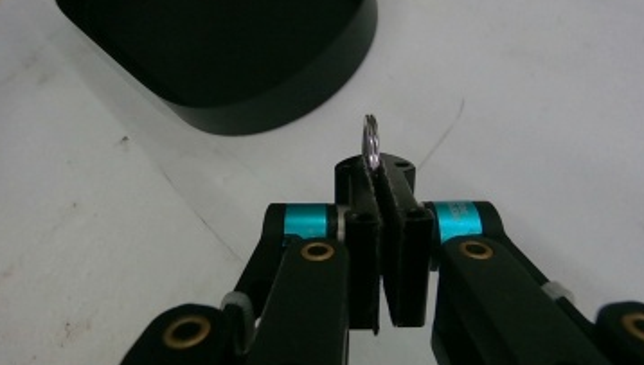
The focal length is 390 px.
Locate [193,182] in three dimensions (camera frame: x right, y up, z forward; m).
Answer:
(-0.074, 0.000, 0.227)

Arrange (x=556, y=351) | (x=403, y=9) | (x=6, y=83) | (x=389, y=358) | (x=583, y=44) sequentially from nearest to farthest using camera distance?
(x=556, y=351) → (x=389, y=358) → (x=583, y=44) → (x=403, y=9) → (x=6, y=83)

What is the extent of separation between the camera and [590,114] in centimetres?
17.3

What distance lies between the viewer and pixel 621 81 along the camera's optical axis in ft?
0.574

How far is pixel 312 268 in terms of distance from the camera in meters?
0.067

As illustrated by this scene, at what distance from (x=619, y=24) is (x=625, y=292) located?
0.432ft

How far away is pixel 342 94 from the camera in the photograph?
0.723ft

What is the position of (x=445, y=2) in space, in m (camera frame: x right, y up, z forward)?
(0.073, 0.106, 0.226)

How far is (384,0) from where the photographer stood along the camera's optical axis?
242 millimetres

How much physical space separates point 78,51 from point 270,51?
0.185 m

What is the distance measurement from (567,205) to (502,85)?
6.8cm

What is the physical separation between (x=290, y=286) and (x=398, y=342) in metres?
0.114

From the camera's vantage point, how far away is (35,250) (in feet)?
0.795

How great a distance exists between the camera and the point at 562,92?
0.181 m

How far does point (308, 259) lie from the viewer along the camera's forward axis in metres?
0.070

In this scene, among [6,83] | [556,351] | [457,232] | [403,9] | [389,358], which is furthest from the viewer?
[6,83]

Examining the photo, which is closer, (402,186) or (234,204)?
(402,186)

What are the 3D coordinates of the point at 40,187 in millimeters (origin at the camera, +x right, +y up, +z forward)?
(-189, -4, 265)

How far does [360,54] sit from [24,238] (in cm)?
23.8

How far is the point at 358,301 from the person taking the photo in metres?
0.083

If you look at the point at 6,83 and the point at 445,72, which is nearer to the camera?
the point at 445,72

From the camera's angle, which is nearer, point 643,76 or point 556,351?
point 556,351

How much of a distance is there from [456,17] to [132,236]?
0.223m
